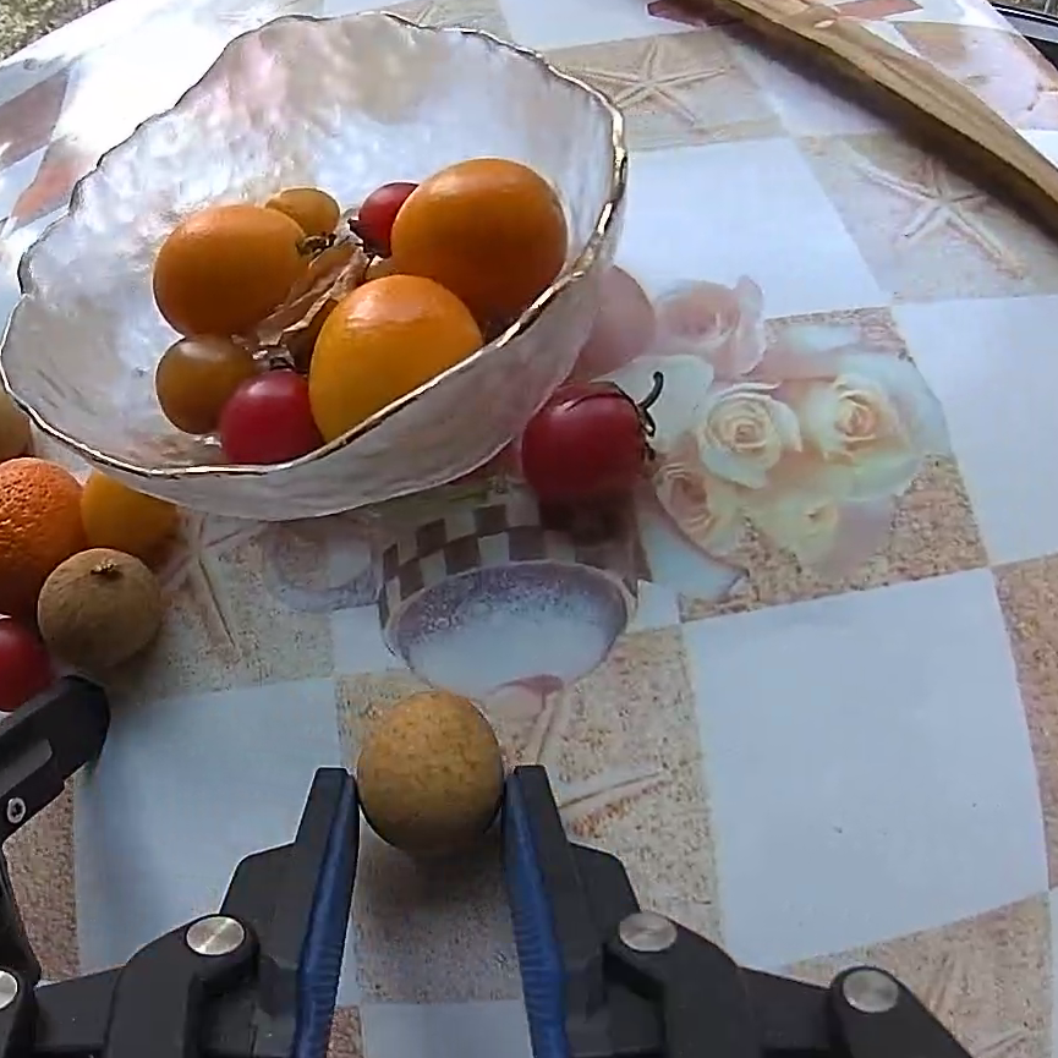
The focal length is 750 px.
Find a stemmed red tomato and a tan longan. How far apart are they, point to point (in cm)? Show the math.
Stemmed red tomato: at (586, 443), depth ≈ 12.7 cm
Tan longan: at (429, 773), depth ≈ 11.2 cm
Difference in the image plane ≈ 6.0 cm
Depth difference = 12.7 - 11.2 = 1.5 cm
Total distance = √(difference in the image plane² + depth difference²) = √(6.0² + 1.5²) = 6.2 cm
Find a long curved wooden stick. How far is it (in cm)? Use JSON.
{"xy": [935, 125], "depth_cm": 13.4}
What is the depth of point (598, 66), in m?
0.181
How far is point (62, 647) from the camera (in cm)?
14.4
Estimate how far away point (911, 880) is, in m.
0.105
